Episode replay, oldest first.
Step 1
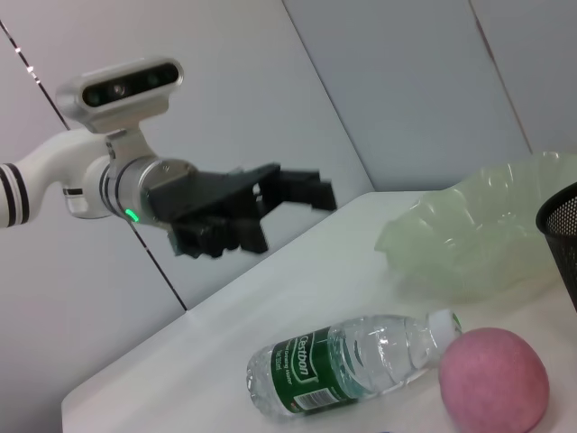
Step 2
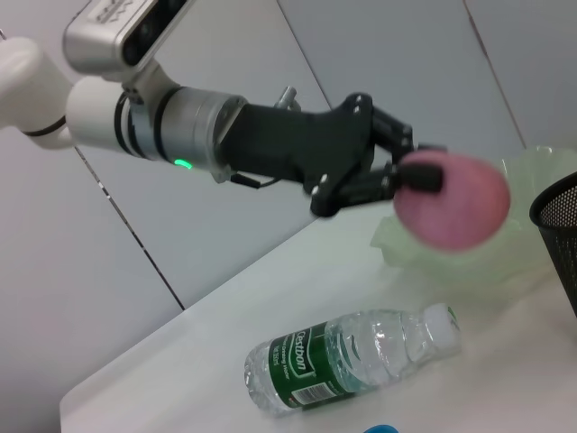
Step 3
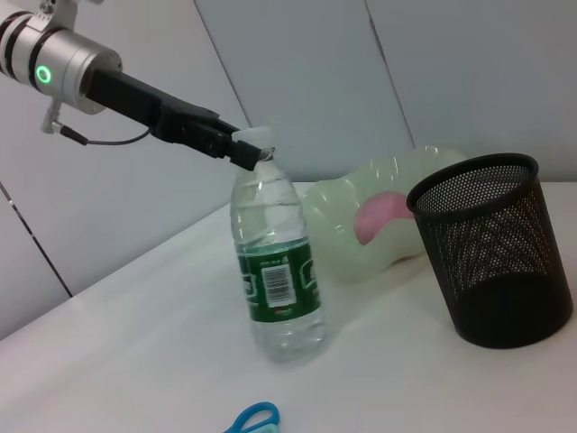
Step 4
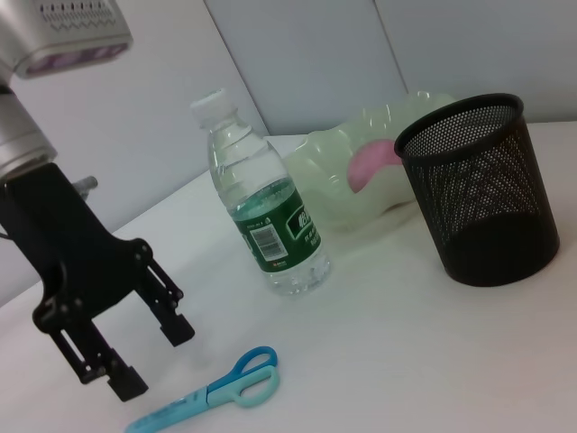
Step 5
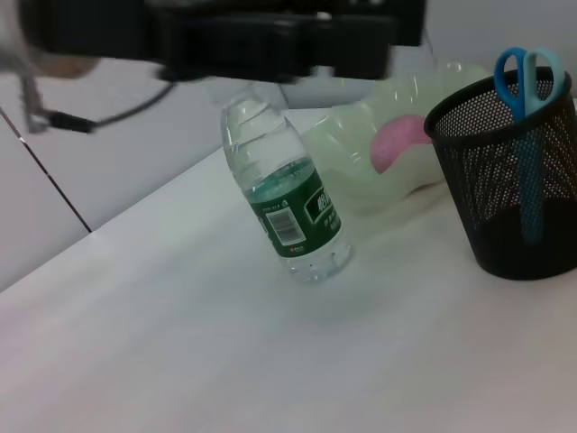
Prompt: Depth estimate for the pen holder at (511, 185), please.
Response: ~30.9 centimeters

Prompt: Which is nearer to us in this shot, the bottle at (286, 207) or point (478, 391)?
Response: point (478, 391)

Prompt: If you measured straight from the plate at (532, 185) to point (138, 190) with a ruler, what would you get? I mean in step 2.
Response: ~57.8 centimeters

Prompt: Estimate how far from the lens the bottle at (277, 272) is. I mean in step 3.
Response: ~42.2 centimeters

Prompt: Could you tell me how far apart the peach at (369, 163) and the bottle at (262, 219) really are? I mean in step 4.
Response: ~13.8 centimeters

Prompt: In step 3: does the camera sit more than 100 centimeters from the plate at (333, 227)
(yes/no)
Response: no

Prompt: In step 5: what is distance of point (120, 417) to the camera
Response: ~40.3 centimeters

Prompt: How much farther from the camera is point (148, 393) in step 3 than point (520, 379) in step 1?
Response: 16.5 centimeters

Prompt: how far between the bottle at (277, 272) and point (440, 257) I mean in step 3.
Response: ~12.8 centimeters

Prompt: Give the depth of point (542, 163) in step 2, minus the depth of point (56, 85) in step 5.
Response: -24.3 centimeters

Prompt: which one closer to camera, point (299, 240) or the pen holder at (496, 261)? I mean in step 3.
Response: the pen holder at (496, 261)

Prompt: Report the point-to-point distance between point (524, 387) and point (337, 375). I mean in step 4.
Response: ~11.8 centimeters

